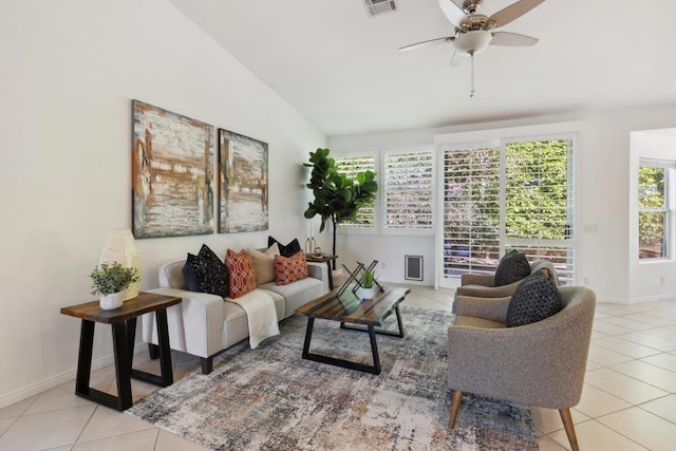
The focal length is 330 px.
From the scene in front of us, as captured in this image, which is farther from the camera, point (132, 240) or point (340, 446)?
point (132, 240)

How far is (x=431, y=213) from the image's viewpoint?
18.6 ft

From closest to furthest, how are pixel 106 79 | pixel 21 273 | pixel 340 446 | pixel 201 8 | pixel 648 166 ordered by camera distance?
1. pixel 340 446
2. pixel 21 273
3. pixel 106 79
4. pixel 201 8
5. pixel 648 166

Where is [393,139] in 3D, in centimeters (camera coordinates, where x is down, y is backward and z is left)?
(-154, -596, -100)

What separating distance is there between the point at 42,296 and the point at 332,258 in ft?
11.2

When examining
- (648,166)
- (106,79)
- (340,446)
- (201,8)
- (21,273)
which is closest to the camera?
(340,446)

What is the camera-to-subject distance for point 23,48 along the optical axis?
225 centimetres

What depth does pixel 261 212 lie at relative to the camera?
15.2 feet

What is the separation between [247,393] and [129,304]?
1060mm

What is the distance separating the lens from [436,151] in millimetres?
5453

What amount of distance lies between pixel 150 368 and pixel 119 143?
193 cm

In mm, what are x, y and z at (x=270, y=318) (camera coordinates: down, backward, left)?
(893, -3182, 645)

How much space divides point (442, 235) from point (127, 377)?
14.9 ft

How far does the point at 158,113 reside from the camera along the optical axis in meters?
3.15

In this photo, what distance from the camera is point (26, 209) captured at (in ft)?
7.48

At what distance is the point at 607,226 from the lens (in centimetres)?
463

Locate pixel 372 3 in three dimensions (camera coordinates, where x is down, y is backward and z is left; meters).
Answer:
(-2.01, -3.00, -0.31)

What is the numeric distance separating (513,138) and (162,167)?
15.5 ft

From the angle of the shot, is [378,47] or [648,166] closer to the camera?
[378,47]

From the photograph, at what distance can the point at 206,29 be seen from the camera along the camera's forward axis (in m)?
3.58

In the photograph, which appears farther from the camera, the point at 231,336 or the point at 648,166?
the point at 648,166

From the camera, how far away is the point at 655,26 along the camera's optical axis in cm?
305

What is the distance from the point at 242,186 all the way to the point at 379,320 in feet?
8.49
